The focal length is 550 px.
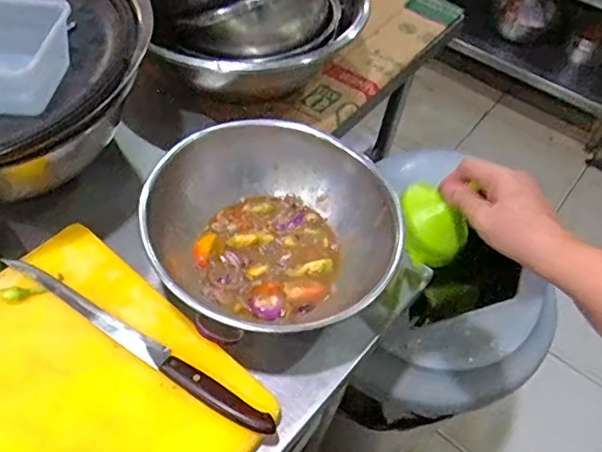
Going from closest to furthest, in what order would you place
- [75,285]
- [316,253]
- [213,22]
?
[75,285]
[316,253]
[213,22]

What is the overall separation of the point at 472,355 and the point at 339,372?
38.8 centimetres

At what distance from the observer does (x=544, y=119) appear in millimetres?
2463

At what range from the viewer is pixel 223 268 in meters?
0.594

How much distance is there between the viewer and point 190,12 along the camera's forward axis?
29.81 inches

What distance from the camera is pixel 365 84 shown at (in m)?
0.925

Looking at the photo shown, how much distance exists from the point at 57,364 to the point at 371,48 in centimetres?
77.5

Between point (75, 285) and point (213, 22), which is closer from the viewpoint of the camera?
point (75, 285)

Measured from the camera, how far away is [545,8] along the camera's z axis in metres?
2.266

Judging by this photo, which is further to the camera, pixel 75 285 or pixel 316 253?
pixel 316 253

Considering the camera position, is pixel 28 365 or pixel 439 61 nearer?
pixel 28 365

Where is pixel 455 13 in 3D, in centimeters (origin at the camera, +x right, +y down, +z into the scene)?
(30.7, -42.1, 110.3)

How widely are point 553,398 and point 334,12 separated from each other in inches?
30.40

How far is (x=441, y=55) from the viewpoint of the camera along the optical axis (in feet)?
8.527

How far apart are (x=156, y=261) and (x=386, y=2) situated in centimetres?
81.3

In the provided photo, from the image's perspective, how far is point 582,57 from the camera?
2.590 meters

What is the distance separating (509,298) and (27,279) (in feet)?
2.462

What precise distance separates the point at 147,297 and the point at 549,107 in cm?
226.0

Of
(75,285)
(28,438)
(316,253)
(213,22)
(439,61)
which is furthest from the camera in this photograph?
(439,61)

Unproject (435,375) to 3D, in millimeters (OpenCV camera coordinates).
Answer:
(204, 228, 845)

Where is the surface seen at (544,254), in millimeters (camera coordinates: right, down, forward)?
(203, 24, 467)

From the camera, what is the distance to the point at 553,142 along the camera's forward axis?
8.206 ft

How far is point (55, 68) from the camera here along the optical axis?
0.535 meters
